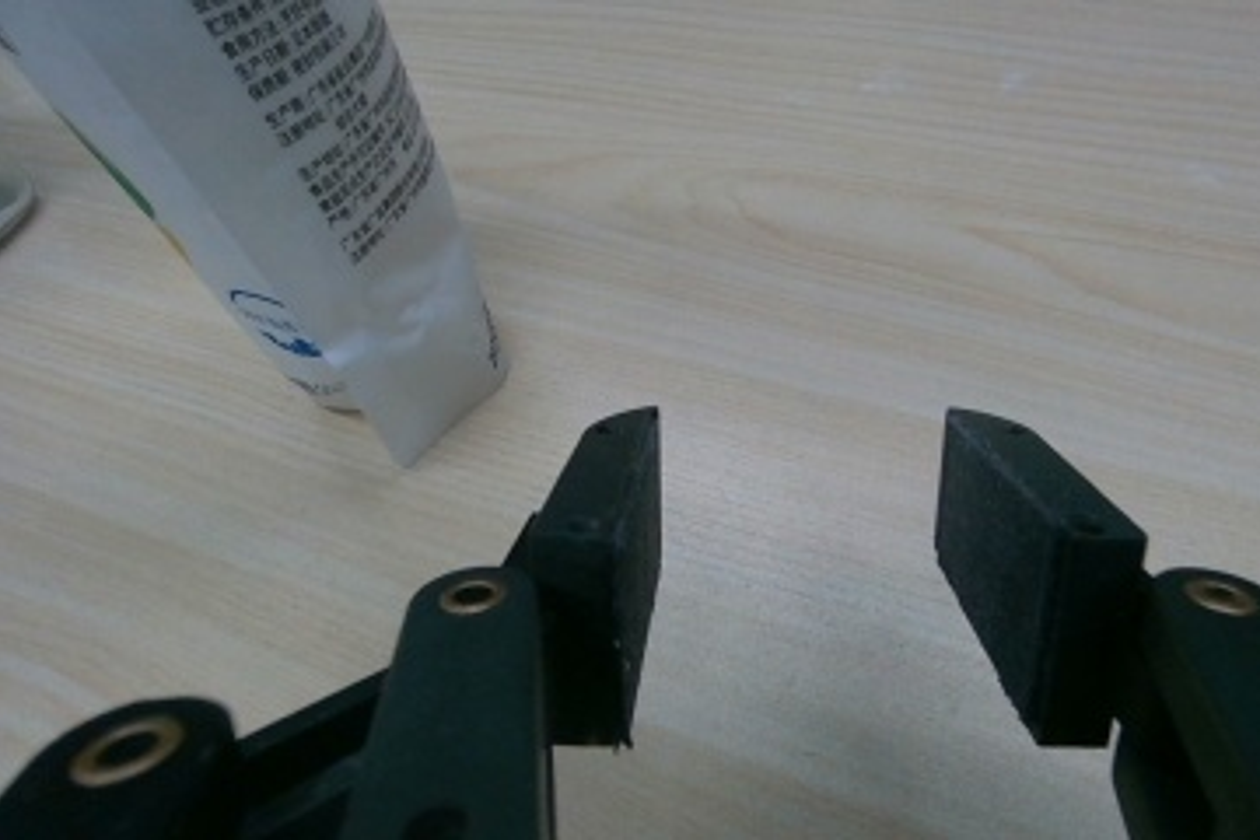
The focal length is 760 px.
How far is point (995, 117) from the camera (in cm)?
23.7
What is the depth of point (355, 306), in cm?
13.6
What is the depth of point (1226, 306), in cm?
18.2
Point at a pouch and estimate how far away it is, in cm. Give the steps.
Position in the image: (327, 194)
Edges: (184, 251), (400, 62)
Span in the image = sqrt((400 - 184)^2 + (251 - 62)^2) = 287 px
Physical span ≈ 4.9 cm
Depth = focal length * physical span / span in the image = 760 * 4.9 / 287 = 13.0 cm
